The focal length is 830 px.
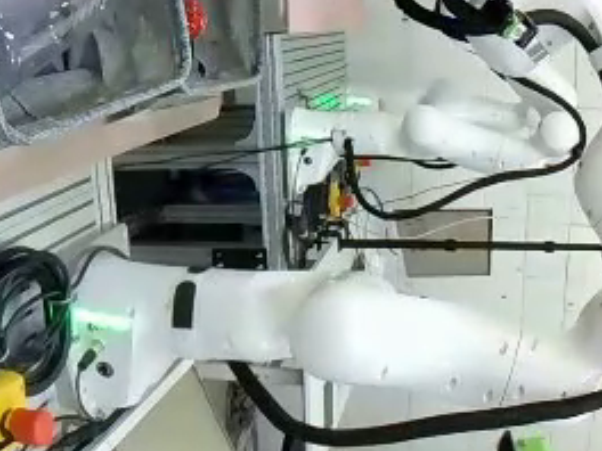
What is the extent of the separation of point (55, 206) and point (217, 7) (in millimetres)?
316

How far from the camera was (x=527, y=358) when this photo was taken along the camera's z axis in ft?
2.775

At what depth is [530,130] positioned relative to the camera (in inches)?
77.98

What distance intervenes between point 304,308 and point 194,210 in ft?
5.898

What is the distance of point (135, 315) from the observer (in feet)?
3.104

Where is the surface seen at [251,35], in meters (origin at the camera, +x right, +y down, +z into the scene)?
(-0.059, -0.239, 1.014)

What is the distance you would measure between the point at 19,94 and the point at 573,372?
0.616m

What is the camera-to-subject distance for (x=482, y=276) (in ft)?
10.648

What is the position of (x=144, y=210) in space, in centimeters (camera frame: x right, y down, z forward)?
(-47.8, -4.7, 250.2)

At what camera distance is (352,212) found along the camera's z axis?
2.570 metres

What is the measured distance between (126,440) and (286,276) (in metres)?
0.309

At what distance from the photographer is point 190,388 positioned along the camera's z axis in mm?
1229

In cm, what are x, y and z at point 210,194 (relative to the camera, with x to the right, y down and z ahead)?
(-28.5, -9.9, 261.5)

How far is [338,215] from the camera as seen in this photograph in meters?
2.434

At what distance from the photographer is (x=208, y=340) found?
0.948 m

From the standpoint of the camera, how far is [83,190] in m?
1.027
